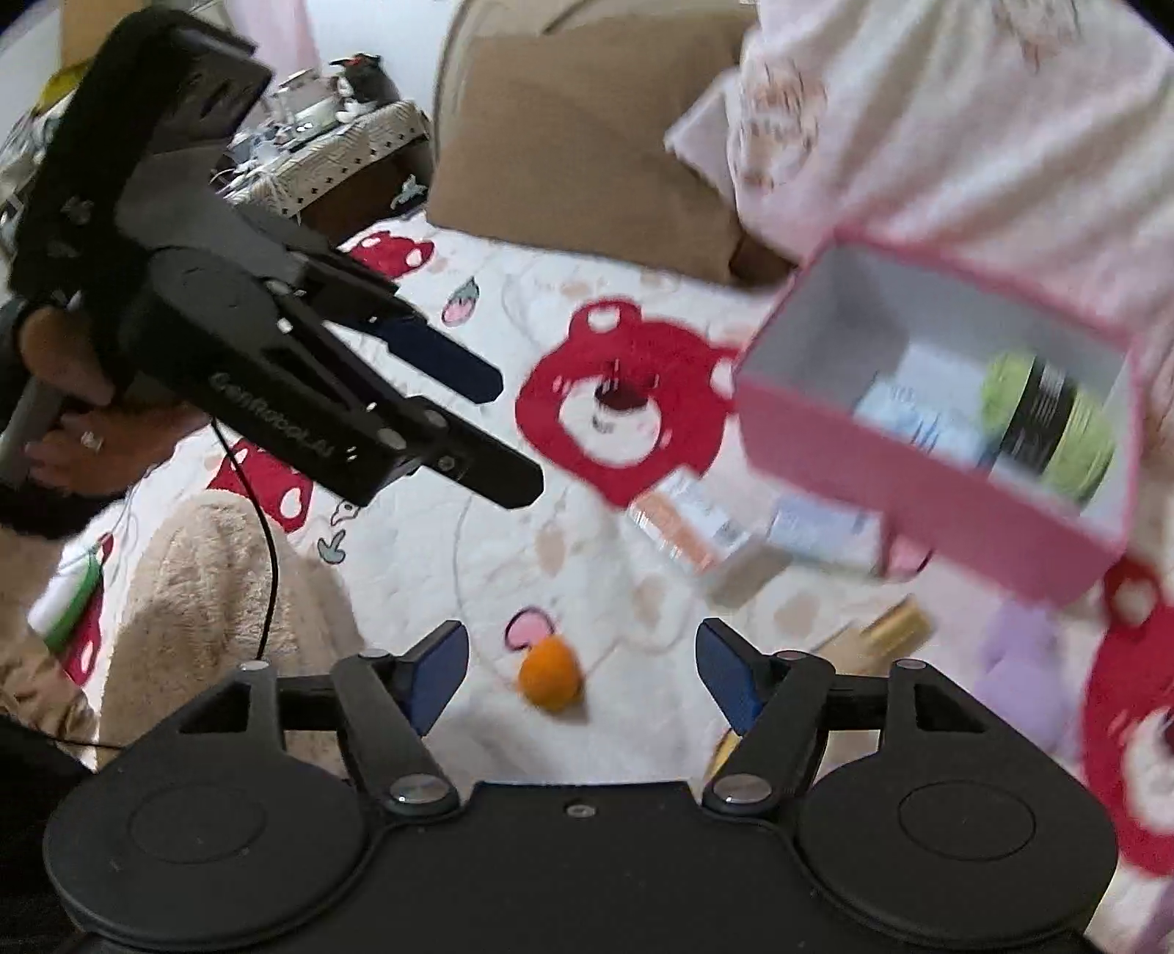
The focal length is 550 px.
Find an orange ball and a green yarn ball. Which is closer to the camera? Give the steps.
Orange ball: at (552, 677), depth ≈ 31.8 cm
Green yarn ball: at (1004, 372), depth ≈ 28.2 cm
Comparison: 28.2 < 31.8
Answer: green yarn ball
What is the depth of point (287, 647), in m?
0.299
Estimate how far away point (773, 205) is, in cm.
40.9
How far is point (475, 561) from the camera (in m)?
0.407
